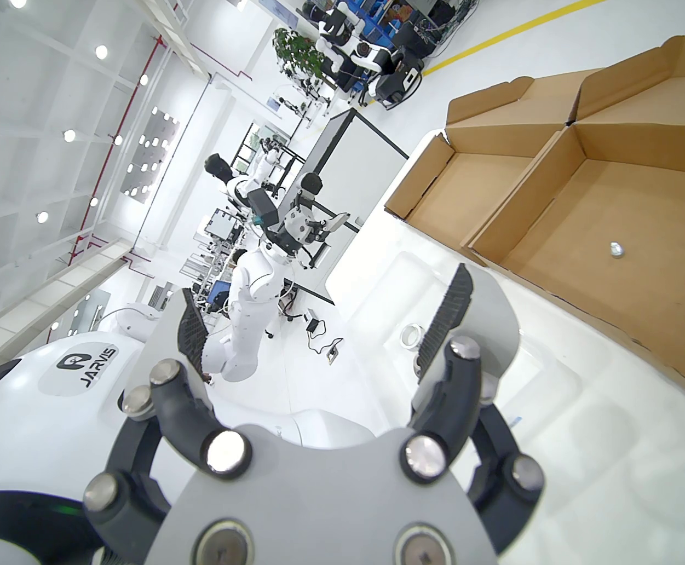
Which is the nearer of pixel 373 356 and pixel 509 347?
pixel 509 347

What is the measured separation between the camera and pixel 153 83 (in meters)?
3.83

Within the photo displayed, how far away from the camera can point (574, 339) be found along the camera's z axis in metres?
0.30

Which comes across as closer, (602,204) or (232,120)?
(602,204)

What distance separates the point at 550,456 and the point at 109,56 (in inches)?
219.75

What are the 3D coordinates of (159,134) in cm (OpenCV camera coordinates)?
(-319.1, -254.6, 419.5)

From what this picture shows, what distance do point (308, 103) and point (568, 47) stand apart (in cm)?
346.1

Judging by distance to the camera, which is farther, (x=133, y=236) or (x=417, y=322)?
(x=133, y=236)

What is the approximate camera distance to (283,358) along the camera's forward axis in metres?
2.74

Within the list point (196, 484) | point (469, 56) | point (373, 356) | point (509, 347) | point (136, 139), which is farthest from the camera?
point (136, 139)

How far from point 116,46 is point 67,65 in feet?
2.82

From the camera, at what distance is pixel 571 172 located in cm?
37.6

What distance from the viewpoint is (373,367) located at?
54.9 centimetres

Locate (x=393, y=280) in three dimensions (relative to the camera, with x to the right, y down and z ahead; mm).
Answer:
(92, -3, 514)

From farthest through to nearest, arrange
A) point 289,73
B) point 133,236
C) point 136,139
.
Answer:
point 133,236 > point 136,139 > point 289,73

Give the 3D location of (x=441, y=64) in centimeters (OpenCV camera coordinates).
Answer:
(106.1, -235.5, 272.0)

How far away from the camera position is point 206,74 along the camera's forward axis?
3.86 metres

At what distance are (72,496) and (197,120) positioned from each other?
17.334ft

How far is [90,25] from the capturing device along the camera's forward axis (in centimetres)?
259.5

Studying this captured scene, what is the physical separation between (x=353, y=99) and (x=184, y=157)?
3.03 metres

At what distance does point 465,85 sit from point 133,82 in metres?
4.98

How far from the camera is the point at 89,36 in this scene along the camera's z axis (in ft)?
8.76

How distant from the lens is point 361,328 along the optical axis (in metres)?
0.56
